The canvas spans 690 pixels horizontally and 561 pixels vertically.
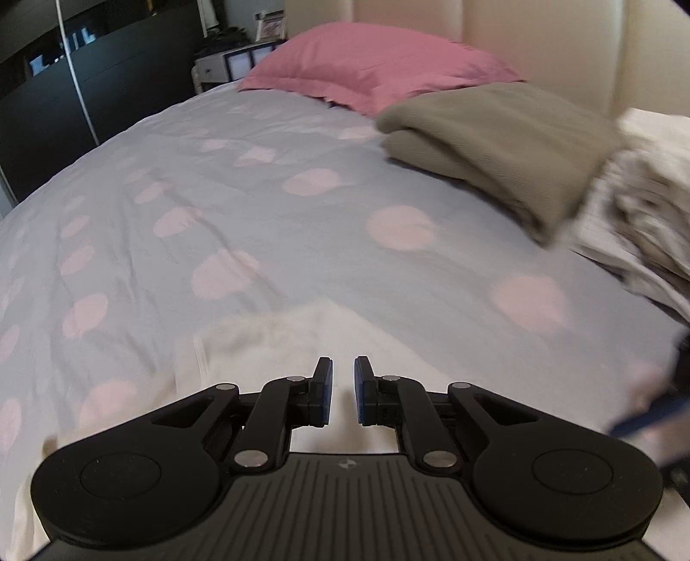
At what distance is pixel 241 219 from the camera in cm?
35.9

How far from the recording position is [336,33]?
0.710 metres

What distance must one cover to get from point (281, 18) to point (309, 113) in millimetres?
1113

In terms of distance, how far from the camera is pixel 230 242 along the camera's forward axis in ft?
1.084

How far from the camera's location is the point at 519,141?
0.314 metres

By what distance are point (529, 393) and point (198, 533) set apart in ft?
0.713

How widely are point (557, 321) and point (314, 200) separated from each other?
0.947 ft

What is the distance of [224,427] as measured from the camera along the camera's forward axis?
7.8cm

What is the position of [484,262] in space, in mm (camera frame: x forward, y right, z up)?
(281, 126, 28)

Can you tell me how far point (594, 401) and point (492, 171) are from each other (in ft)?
0.786

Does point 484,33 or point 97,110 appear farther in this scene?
point 97,110

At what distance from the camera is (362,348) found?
231mm

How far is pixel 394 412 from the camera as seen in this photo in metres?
0.099

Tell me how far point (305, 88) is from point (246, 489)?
2.972 ft

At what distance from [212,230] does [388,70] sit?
52.1cm

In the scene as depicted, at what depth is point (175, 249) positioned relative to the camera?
0.335m

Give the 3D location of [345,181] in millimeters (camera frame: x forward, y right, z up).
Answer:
(397, -4, 141)

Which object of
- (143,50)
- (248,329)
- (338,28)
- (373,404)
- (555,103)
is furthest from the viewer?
(143,50)

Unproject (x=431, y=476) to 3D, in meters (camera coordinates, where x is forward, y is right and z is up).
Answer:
(0.056, 0.016, -0.036)

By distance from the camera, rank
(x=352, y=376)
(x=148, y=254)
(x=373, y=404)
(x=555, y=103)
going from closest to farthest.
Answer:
(x=373, y=404)
(x=352, y=376)
(x=148, y=254)
(x=555, y=103)

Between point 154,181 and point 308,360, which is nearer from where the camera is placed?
point 308,360

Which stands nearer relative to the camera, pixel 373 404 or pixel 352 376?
pixel 373 404

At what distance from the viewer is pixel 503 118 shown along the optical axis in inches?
13.58
